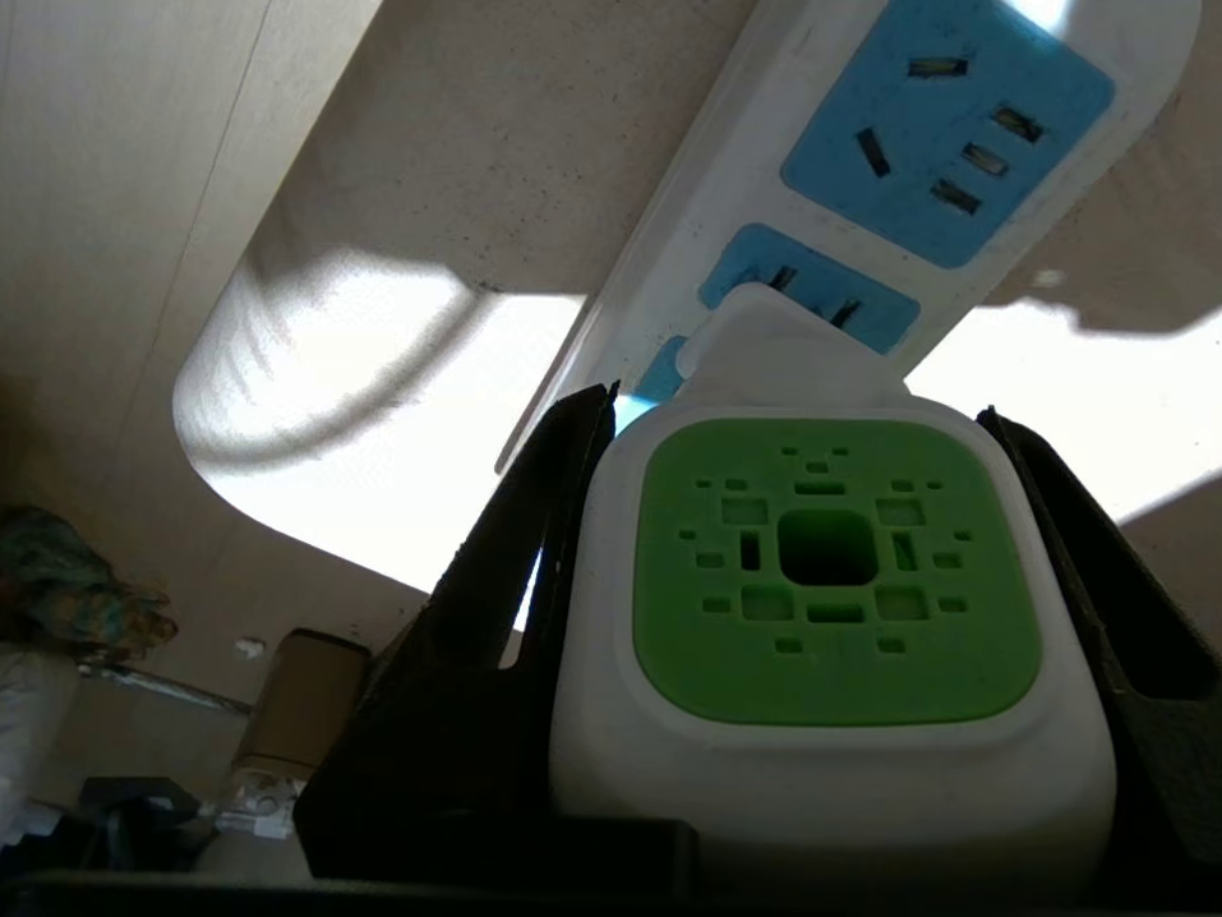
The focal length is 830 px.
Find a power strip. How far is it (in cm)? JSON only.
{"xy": [917, 120], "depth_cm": 13.0}
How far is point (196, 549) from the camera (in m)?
1.524
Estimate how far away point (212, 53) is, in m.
0.895
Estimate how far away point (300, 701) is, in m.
1.541
